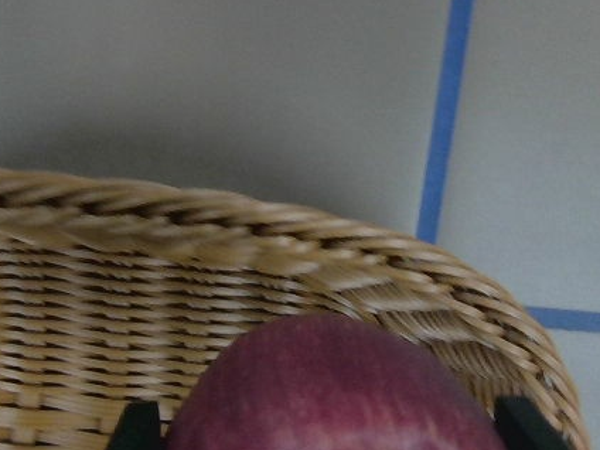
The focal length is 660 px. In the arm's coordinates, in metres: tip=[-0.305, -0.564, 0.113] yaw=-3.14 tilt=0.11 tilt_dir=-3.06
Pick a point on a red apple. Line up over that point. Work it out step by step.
Red apple: pixel (324, 420)
Spot straight below the gripper: (324, 423)
Gap right in the image ≈ -0.005 m
Gap up in the image ≈ 0.015 m
Image right, in the arm's axes = (cos(yaw), sin(yaw)) = (cos(-3.14), sin(-3.14)) = (-1.000, -0.002)
Image up, in the arm's axes = (-sin(yaw), cos(yaw)) = (0.002, -1.000)
Move = gap right × image right + gap up × image up = -0.005 × (-1.000, -0.002) + 0.015 × (0.002, -1.000) = (0.005, -0.015) m
New position = tip + move = (-0.305, -0.564) + (0.005, -0.015) = (-0.300, -0.579) m
Length of the move = √(0.005² + (-0.015)²) = 0.016 m
Lined up before the move (within 0.02 m)? 0.016 < 0.02, so yes
